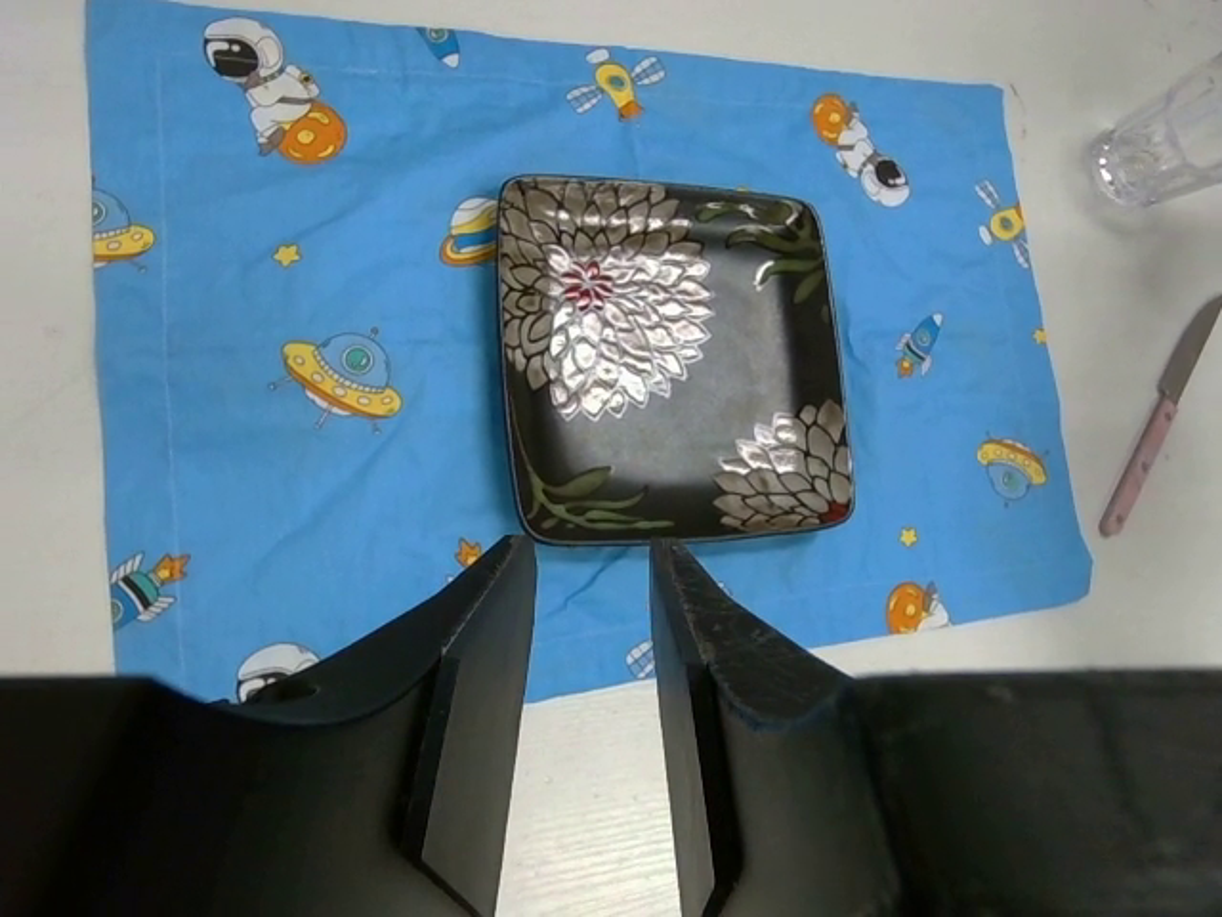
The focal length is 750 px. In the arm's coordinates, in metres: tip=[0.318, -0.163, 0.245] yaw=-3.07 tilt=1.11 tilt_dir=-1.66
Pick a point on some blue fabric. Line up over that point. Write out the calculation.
Blue fabric: pixel (316, 530)
Spot straight below the gripper: (465, 589)
Gap right in the picture ~ -0.070 m
Gap up in the picture ~ 0.027 m
Picture right, in the arm's axes = (cos(yaw), sin(yaw)) = (cos(-3.07), sin(-3.07)) = (-0.997, -0.072)
Picture up, in the arm's axes = (-sin(yaw), cos(yaw)) = (0.072, -0.997)
Move = gap right * picture right + gap up * picture up = -0.070 * (-0.997, -0.072) + 0.027 * (0.072, -0.997) = (0.072, -0.022) m
Goal = tip + move = (0.318, -0.163) + (0.072, -0.022) = (0.390, -0.185) m
Length of the move = sqrt(0.072**2 + (-0.022)**2) = 0.075 m
Lined up before moving (within 0.02 m)? 0.075 >= 0.02, so no
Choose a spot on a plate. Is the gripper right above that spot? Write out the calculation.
Plate: pixel (673, 362)
Spot straight below the gripper: (465, 589)
Gap right in the picture ~ 0.107 m
Gap up in the picture ~ 0.123 m
Picture right, in the arm's axes = (cos(yaw), sin(yaw)) = (cos(-3.07), sin(-3.07)) = (-0.997, -0.072)
Picture up, in the arm's axes = (-sin(yaw), cos(yaw)) = (0.072, -0.997)
Move = gap right * picture right + gap up * picture up = 0.107 * (-0.997, -0.072) + 0.123 * (0.072, -0.997) = (-0.098, -0.130) m
Goal = tip + move = (0.318, -0.163) + (-0.098, -0.130) = (0.220, -0.293) m
Length of the move = sqrt((-0.098)**2 + (-0.130)**2) = 0.163 m
Lined up (within 0.02 m)? 0.163 >= 0.02, so no
